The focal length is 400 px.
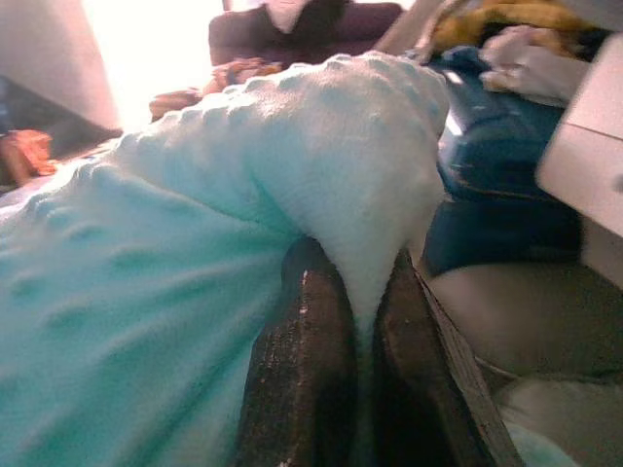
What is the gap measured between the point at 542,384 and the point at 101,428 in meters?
0.46

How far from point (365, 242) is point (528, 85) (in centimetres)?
75.3

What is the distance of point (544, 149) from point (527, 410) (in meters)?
0.38

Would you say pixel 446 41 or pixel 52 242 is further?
pixel 446 41

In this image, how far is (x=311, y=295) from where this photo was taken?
65 mm

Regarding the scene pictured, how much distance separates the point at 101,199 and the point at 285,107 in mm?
69

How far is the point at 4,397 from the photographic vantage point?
7.8cm

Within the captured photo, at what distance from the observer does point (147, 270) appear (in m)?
0.10

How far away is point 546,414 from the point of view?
1.264ft

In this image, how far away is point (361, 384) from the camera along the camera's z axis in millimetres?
65

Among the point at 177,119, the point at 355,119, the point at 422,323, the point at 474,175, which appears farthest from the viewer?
the point at 474,175

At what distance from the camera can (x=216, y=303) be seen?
9.3 centimetres

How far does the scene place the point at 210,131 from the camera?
0.12 meters

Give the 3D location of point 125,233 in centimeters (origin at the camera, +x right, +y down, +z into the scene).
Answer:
(-5.3, 0.2, 11.1)

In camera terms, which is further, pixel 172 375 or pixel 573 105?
pixel 573 105

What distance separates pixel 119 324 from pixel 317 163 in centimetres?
5.6

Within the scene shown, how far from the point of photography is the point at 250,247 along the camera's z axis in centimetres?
10.2

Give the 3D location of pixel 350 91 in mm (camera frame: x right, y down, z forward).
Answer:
(10, -34, 101)

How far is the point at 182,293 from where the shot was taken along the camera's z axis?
9.3 centimetres

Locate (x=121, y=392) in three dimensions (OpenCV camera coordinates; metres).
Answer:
(-0.037, 0.032, 0.076)

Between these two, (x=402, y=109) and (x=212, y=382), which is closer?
(x=212, y=382)

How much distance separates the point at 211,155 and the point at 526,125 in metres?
0.65

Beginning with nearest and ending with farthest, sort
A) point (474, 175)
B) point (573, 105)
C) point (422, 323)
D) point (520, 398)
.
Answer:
point (422, 323), point (520, 398), point (573, 105), point (474, 175)
